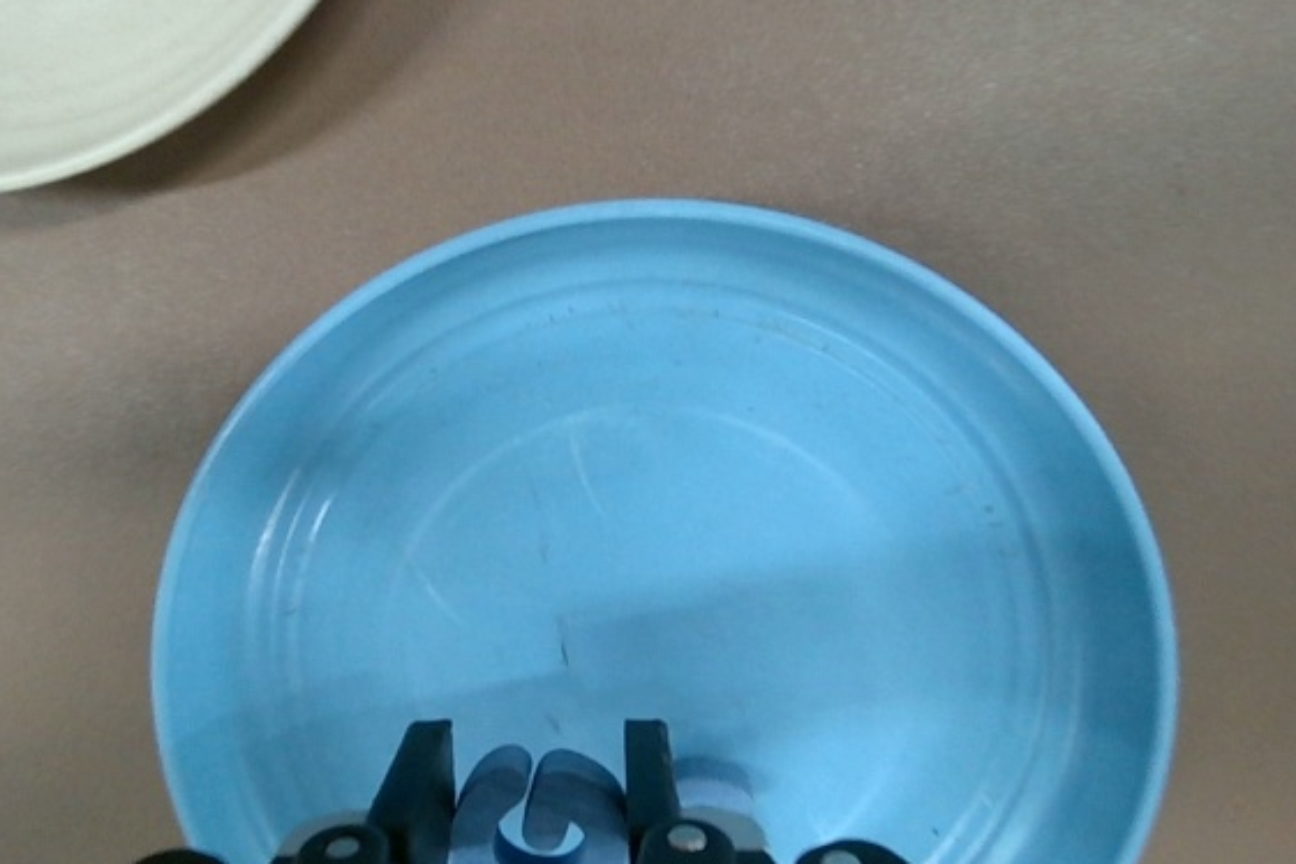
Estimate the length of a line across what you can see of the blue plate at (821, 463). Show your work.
Real span ~ 18.7 cm
Opposite edges: (183, 506), (1174, 617)
Apparent span = sqrt((1174 - 183)**2 + (617 - 506)**2) = 997 px
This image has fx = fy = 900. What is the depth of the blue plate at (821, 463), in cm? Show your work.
Distance from the camera = focal length * real span / apparent span = 900 * 18.7 / 997 = 16.9 cm
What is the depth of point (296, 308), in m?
0.188
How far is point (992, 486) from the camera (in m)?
0.179
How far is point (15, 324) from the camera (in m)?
0.192
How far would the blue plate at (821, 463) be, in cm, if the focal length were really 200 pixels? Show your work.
Distance from the camera = focal length * real span / apparent span = 200 * 18.7 / 997 = 3.8 cm
